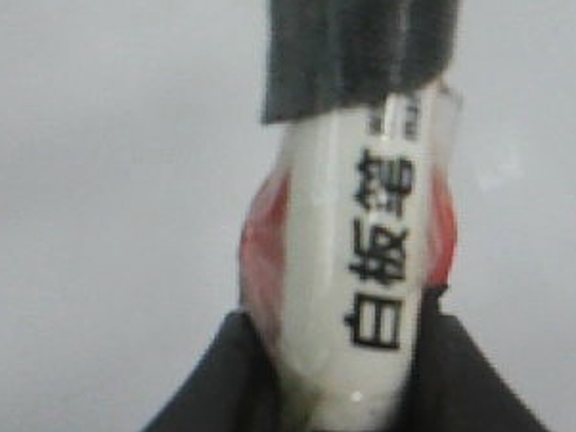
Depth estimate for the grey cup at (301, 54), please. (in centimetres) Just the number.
Not in view.

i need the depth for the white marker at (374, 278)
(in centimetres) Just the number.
9.7

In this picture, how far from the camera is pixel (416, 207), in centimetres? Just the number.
9.6

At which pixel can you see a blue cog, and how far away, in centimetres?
Not in the image.

